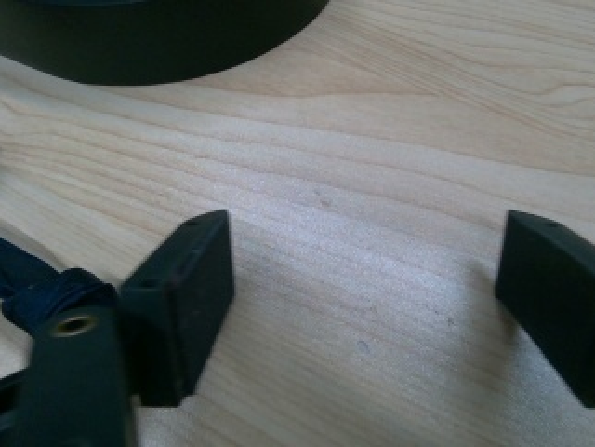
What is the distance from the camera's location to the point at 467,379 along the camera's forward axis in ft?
0.302

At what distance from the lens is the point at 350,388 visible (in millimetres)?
94

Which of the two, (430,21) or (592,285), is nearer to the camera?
(592,285)

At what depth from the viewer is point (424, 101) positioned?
13.3 cm

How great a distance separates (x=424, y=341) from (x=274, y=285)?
0.133ft

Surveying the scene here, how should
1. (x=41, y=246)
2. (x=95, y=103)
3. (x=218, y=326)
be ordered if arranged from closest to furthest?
(x=218, y=326)
(x=41, y=246)
(x=95, y=103)

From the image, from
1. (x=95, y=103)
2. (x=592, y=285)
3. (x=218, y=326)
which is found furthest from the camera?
(x=95, y=103)

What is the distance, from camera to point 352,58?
0.144 metres

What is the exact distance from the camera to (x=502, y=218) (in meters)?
0.111

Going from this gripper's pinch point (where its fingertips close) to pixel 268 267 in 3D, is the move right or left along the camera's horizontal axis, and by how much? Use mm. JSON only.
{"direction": "left", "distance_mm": 26}

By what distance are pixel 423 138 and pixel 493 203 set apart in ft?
0.098

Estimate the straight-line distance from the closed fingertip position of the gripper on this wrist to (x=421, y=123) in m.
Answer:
0.048

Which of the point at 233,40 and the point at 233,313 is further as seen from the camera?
the point at 233,40

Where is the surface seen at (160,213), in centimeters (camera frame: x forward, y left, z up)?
(12.0, 3.9, 0.3)

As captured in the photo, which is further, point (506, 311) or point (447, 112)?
point (447, 112)

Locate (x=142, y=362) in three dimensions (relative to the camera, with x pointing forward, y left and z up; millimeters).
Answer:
(66, 24, -22)

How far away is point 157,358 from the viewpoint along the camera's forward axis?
0.066 meters

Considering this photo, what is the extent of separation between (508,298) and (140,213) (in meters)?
0.102

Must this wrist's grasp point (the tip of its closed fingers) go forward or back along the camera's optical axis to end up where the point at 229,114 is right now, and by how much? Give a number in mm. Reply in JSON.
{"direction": "forward", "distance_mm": 24}

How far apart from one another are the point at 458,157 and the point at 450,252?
0.107ft

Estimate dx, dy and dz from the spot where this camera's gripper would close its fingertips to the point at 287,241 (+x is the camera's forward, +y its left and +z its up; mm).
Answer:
(1, 21, 2)

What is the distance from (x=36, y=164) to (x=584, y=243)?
149 millimetres

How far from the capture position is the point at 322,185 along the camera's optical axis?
0.120m

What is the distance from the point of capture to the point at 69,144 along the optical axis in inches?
5.30

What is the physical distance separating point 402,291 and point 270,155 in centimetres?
5.7

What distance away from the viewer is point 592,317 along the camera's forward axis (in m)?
0.062

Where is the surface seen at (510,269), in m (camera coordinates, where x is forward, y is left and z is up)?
(0.083, -0.046, -0.010)
